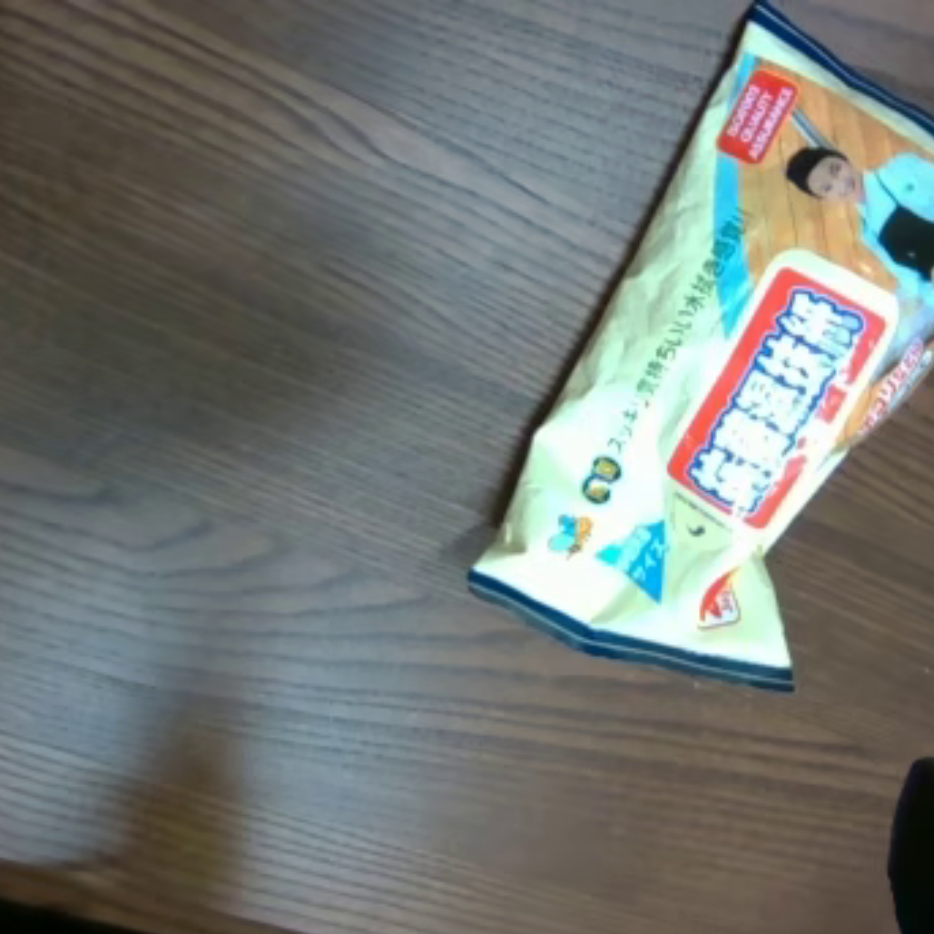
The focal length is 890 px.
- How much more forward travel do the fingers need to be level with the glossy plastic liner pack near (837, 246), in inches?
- 9 in.
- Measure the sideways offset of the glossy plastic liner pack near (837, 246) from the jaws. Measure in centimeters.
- Right 14 cm.
